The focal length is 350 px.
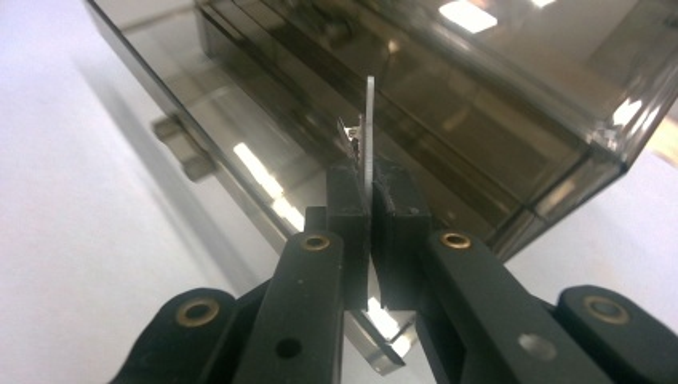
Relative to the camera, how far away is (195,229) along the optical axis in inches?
6.87

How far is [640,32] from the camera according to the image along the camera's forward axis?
13.4 cm

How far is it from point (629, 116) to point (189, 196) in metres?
0.186

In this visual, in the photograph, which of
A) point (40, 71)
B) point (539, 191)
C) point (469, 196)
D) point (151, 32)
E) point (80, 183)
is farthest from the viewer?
point (151, 32)

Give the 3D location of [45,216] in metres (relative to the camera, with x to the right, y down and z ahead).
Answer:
(-0.142, 0.012, 0.168)

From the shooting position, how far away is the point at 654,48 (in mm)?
127

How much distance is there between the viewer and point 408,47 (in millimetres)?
119

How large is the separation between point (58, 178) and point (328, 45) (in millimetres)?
156

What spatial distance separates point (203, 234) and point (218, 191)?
0.027 meters

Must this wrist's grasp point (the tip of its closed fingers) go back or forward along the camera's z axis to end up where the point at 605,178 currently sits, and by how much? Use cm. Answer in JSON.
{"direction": "back", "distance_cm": 1.8}

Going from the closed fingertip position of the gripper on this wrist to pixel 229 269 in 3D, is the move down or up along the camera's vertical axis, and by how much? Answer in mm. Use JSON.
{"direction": "down", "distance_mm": 31}

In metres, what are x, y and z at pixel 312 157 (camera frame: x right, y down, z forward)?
(-0.015, -0.020, 0.210)

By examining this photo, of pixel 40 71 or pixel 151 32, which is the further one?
pixel 151 32

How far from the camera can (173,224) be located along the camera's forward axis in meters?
0.174

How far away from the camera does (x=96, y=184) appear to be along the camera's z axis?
0.181 m

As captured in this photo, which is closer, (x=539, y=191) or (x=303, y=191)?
(x=539, y=191)

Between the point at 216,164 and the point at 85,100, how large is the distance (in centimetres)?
14.1

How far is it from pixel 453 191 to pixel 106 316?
153mm

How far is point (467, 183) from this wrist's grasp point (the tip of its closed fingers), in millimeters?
43

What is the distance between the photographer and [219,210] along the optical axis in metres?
0.183

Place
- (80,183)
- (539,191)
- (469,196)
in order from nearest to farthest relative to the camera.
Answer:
(539,191) → (469,196) → (80,183)

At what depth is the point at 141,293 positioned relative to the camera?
0.154 meters

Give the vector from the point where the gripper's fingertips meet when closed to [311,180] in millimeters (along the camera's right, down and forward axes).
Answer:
(-25, -13, 89)

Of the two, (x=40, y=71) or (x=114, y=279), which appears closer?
(x=114, y=279)

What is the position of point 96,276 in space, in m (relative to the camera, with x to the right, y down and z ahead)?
(-0.109, 0.038, 0.155)

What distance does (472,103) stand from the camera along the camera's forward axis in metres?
0.112

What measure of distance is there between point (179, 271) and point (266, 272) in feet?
0.130
